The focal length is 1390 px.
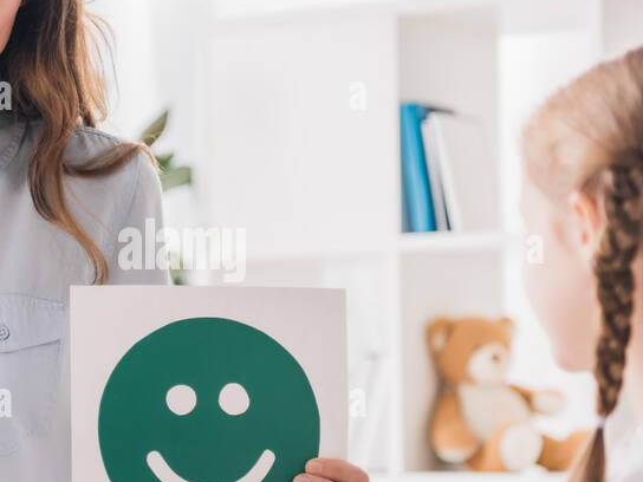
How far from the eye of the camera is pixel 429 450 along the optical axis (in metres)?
2.17

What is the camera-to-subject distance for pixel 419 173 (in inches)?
84.8

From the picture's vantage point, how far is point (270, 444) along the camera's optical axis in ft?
3.37

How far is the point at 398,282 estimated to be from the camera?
2.14 metres

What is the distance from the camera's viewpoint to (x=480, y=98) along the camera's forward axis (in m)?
2.33

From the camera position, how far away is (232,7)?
8.97ft

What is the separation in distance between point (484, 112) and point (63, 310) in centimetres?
128

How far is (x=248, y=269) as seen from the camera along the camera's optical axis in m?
2.28

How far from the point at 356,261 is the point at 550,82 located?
48 cm

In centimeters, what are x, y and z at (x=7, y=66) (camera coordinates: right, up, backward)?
(-28, 16, -122)

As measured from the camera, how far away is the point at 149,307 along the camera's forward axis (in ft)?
3.31

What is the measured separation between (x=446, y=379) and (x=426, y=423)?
3.0 inches

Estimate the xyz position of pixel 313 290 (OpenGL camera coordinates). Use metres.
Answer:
(-0.01, -0.04, -1.03)

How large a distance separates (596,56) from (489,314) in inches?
18.3

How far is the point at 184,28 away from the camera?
2761 mm

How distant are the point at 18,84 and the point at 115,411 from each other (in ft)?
1.18

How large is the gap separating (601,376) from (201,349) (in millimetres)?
293

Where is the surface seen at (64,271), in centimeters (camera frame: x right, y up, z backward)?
(-22, -3, -117)
